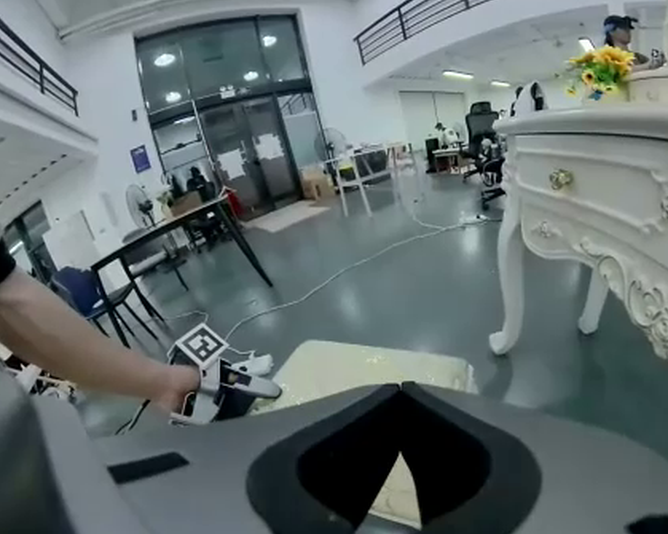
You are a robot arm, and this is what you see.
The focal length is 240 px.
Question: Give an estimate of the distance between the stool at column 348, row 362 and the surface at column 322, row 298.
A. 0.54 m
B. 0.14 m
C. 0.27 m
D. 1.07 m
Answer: D

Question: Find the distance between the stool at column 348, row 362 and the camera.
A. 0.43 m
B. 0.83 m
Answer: A

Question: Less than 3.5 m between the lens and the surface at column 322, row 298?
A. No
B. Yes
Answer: B

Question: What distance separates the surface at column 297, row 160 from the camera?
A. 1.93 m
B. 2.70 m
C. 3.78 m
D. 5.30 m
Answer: D

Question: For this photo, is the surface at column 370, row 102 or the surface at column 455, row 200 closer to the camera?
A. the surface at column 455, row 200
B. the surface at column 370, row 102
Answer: A

